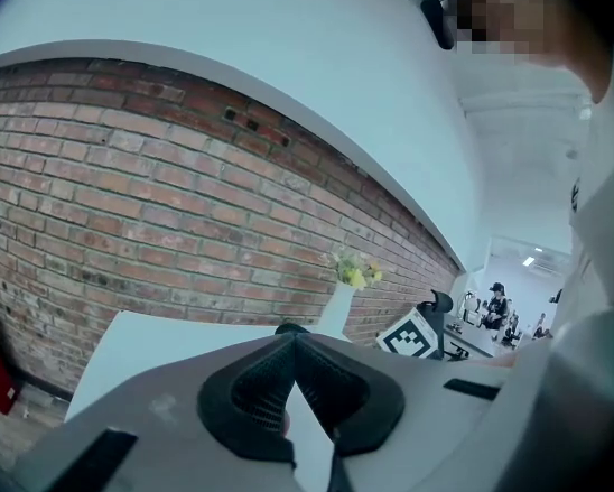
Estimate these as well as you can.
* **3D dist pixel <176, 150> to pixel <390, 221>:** 98.7 cm
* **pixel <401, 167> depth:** 64.1 cm
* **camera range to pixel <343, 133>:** 46.7 cm
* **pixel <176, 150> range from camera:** 36.0 cm
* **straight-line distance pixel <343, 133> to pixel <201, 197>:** 46.6 cm
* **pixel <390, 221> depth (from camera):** 89.5 cm
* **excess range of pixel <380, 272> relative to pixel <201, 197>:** 15.7 cm
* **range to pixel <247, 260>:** 53.6 cm
